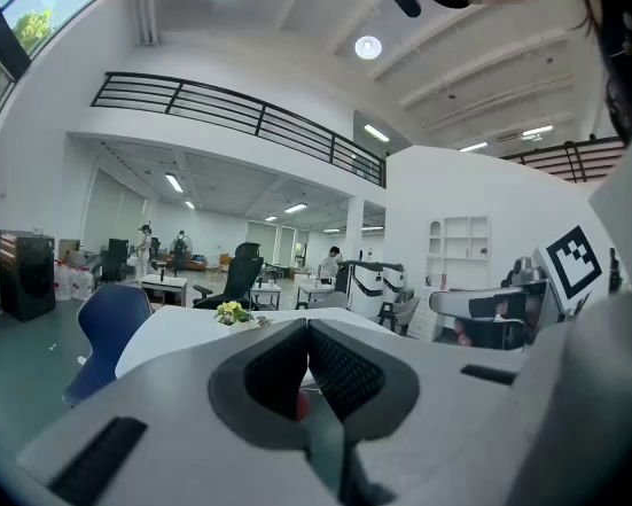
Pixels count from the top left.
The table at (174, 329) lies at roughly 0.6 m from the camera.
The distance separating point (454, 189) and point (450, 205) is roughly 0.3 m.
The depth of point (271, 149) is 2.3 m.
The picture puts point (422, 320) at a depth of 2.3 m.
